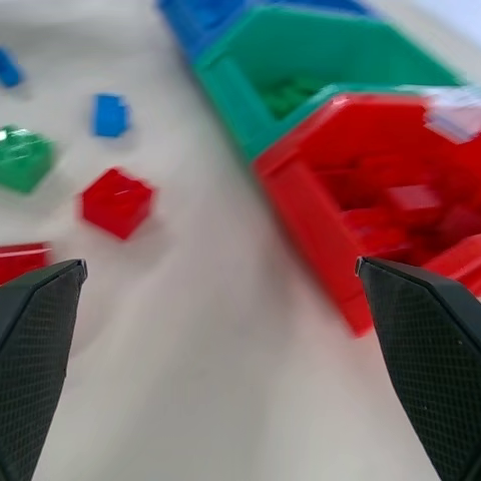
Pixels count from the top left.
Query: To set a block down between the small blue block at (x=111, y=110) and the green block at (x=15, y=157) in the image, which side of the small blue block at (x=111, y=110) should it go on, right or left?
[A] right
[B] left
Result: [B] left
Query: Going left to right through the image, is the green block at (x=15, y=157) the first of the small blue block at (x=111, y=110) and the green block at (x=15, y=157) you would count?
[A] no
[B] yes
Result: [B] yes
